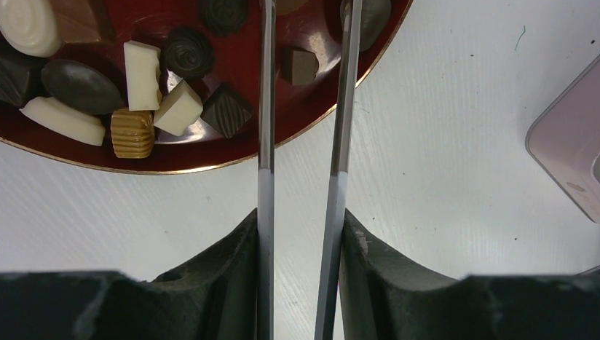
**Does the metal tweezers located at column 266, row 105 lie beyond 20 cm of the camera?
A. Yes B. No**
B.

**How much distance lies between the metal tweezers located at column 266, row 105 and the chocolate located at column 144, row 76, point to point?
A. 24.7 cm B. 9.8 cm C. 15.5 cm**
B.

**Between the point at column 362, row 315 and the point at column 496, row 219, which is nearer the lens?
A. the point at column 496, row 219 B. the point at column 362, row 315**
B.

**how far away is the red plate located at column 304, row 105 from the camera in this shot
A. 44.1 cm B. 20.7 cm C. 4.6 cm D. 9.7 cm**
B.

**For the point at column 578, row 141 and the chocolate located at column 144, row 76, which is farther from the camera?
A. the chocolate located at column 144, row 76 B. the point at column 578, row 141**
B.

